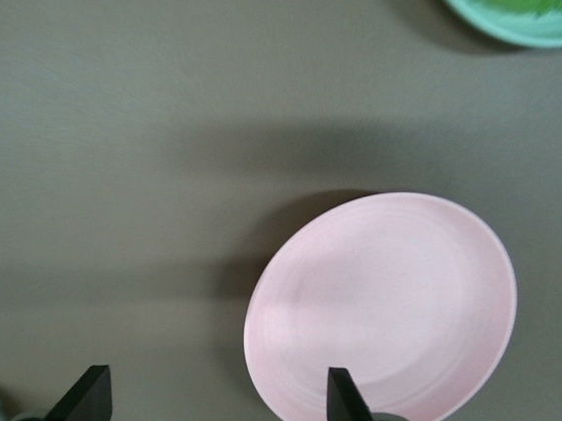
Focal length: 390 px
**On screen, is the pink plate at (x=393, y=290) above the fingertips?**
Yes.

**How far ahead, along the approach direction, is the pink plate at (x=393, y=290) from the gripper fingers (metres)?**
About 0.122 m.

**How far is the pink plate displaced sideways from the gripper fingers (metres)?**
Right by 0.120 m.

